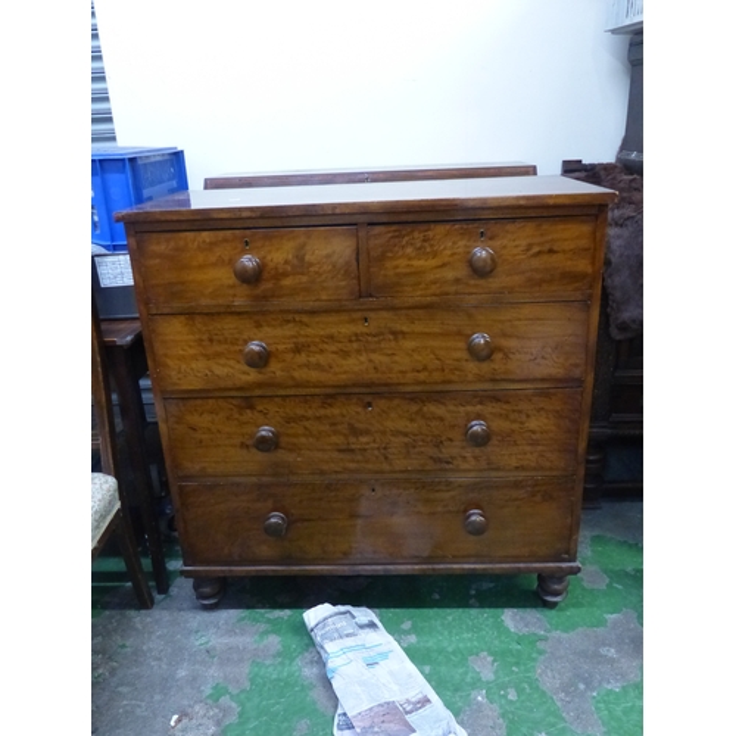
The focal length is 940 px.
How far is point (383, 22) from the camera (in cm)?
273.1
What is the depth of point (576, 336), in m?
2.192
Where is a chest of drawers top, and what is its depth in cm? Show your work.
Location: (368, 202)
Opposite edges: (117, 215), (611, 193)
Size in the image = √((611 - 117)² + (215 - 193)²) = 494 px
True size ≈ 111.0 cm
Distance from the camera = focal length × true size / size in the image = 940 × 111.0 / 494 = 211.2 cm
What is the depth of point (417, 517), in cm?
238.7
